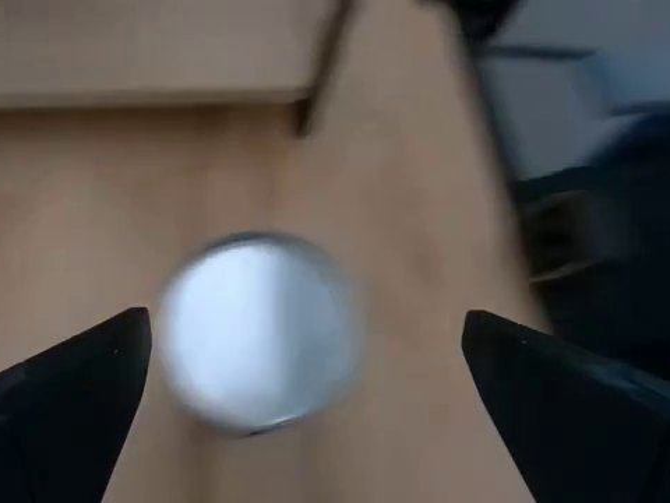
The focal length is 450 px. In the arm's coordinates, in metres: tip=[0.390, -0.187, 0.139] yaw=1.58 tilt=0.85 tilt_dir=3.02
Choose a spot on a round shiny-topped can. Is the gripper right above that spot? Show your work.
Round shiny-topped can: at (254, 331)
Going straight down, the gripper lands at: (289, 374)
Gap right in the picture ≈ -0.012 m
Gap up in the picture ≈ 0.013 m
Picture right, in the arm's axes = (cos(yaw), sin(yaw)) = (cos(1.58), sin(1.58)) = (-0.009, 1.000)
Picture up, in the arm's axes = (-sin(yaw), cos(yaw)) = (-1.000, -0.009)
Move = gap right * picture right + gap up * picture up = -0.012 * (-0.009, 1.000) + 0.013 * (-1.000, -0.009) = (-0.013, -0.012) m
Goal = tip + move = (0.390, -0.187) + (-0.013, -0.012) = (0.377, -0.199) m
Length of the move = sqrt((-0.013)^2 + (-0.012)^2) = 0.018 m
Lined up (within 0.02 m)? 0.018 < 0.02, so yes
